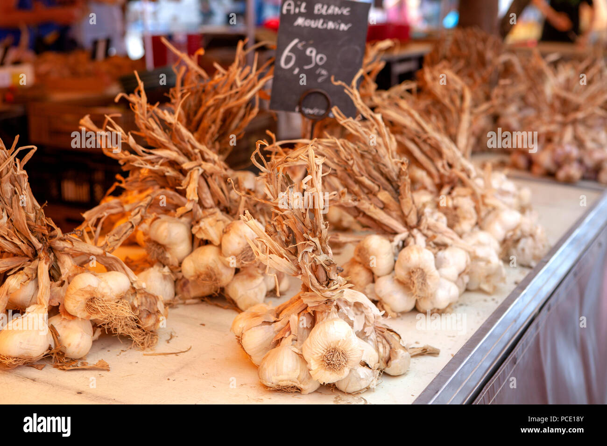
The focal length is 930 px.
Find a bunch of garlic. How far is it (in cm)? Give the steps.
Position in the image: (321, 346)
Edge pixels: (238, 341), (407, 352)
Span in the image = sqrt((407 - 238)^2 + (352 - 341)^2) = 169 px
Physical span: about 19.1 cm
Depth = focal length * physical span / span in the image = 930 * 19.1 / 169 = 105.1 cm
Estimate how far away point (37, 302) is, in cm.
108.3
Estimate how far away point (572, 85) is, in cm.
200.6
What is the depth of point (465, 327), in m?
1.218
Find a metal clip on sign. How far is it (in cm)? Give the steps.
Position in the image: (310, 115)
Edge pixels: (311, 139), (317, 88)
Span in the image = sqrt((317 - 311)^2 + (139 - 88)^2) = 51 px
Physical span: about 7.6 cm
Depth = focal length * physical span / span in the image = 930 * 7.6 / 51 = 138.6 cm
